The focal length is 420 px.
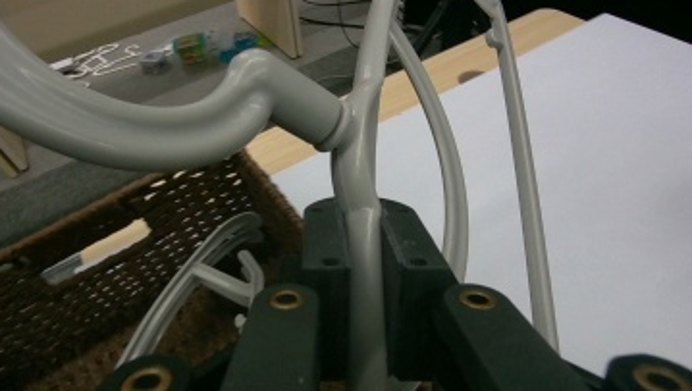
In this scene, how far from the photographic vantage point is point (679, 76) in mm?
554

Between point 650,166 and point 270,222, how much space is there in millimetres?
402

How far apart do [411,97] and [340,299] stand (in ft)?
1.746

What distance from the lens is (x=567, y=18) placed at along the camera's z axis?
0.704 meters

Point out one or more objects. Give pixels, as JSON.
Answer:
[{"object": "hanger", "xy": [155, 133]}]

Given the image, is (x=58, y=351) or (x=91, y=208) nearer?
(x=91, y=208)

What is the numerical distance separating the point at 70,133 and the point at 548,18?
0.797 metres

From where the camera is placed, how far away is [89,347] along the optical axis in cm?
33.4

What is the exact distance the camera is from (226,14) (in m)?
2.304

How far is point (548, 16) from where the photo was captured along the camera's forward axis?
2.333 ft

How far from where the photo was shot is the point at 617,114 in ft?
1.686

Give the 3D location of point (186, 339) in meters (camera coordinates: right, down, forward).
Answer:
(-0.133, 0.120, 0.336)

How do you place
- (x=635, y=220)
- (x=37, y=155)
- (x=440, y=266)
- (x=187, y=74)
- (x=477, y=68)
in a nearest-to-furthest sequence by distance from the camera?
(x=440, y=266) → (x=635, y=220) → (x=477, y=68) → (x=37, y=155) → (x=187, y=74)

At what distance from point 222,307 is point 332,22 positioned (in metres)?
2.047

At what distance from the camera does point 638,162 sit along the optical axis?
0.460m

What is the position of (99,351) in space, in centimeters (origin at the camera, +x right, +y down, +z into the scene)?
(-20.5, 13.0, 33.1)

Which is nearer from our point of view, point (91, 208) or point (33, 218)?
point (91, 208)

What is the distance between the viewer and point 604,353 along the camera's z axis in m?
0.328
